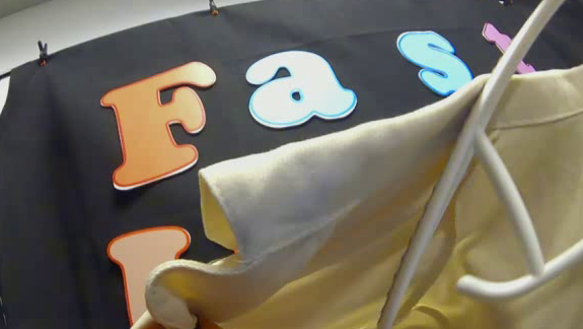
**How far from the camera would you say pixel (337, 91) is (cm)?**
Looks like 71.3 cm.

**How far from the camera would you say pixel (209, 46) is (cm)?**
Looks like 79.2 cm.

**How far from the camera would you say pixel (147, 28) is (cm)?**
Looks like 83.9 cm.

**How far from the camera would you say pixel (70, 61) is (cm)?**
Looks like 76.2 cm.

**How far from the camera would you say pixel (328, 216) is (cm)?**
Looks like 13.4 cm.

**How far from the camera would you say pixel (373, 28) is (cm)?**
Looks like 82.4 cm.

